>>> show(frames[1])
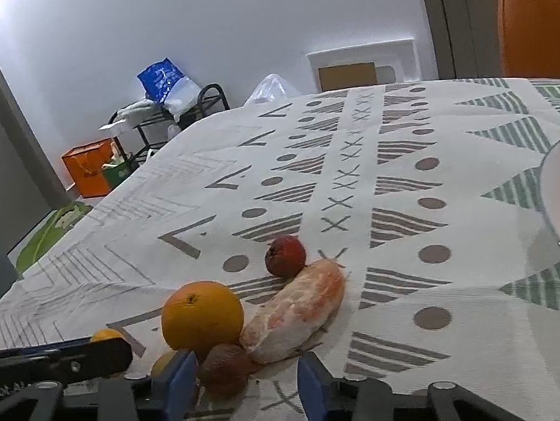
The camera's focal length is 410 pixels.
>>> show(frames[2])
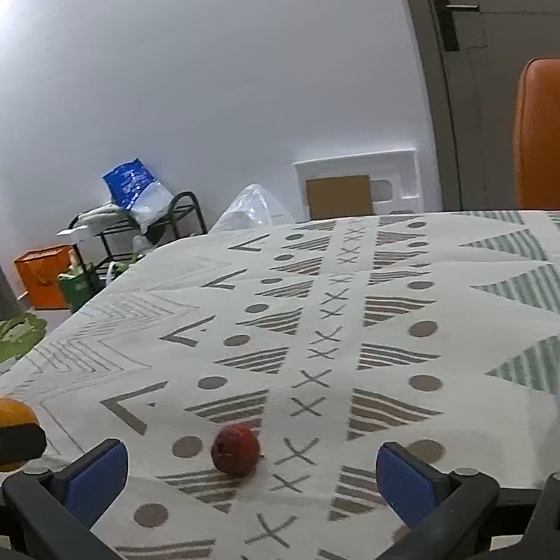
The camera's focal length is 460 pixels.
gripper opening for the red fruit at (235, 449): 1 in.
